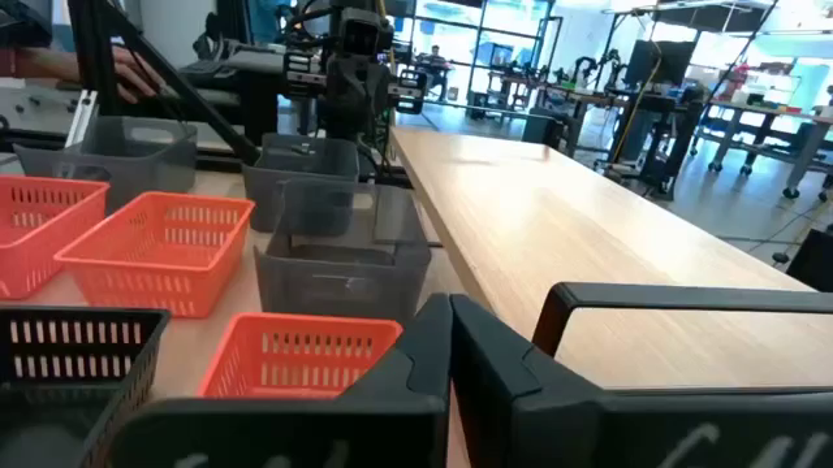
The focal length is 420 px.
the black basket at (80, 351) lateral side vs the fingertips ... Left
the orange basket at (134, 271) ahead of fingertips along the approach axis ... 20 centimetres
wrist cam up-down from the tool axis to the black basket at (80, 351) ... 11 centimetres down
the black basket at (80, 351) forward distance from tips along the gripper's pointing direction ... 13 centimetres
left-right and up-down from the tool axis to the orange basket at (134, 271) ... 23 centimetres left, 8 centimetres down
